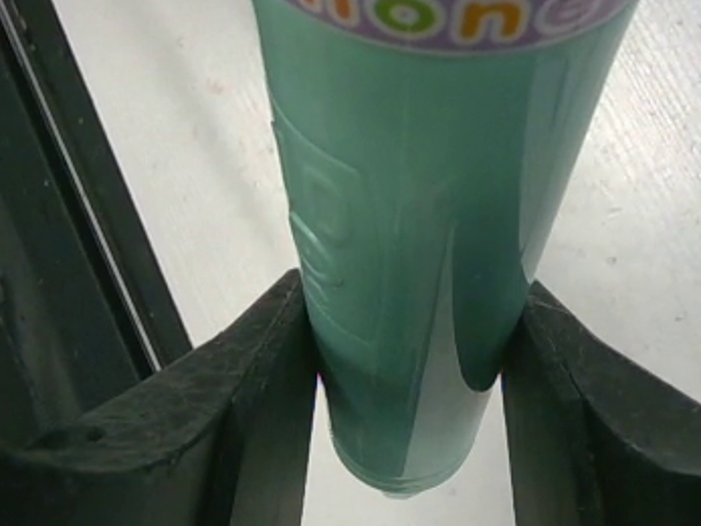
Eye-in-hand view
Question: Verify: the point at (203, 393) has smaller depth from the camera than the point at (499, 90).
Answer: No.

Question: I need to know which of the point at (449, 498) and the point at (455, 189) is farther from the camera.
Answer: The point at (449, 498).

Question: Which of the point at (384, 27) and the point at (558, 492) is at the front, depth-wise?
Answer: The point at (384, 27).

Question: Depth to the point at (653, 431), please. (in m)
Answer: About 0.076 m.

